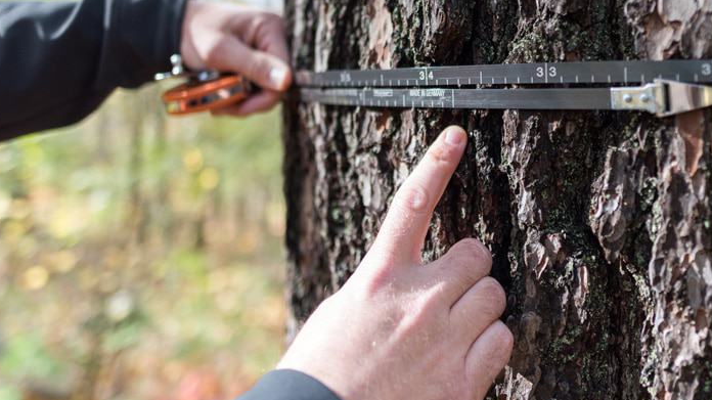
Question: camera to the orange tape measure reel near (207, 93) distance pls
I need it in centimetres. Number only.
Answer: 55.5

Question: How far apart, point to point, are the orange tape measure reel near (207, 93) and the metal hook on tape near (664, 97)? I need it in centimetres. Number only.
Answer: 32.3

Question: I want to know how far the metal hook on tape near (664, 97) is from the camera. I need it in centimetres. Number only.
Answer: 36.6

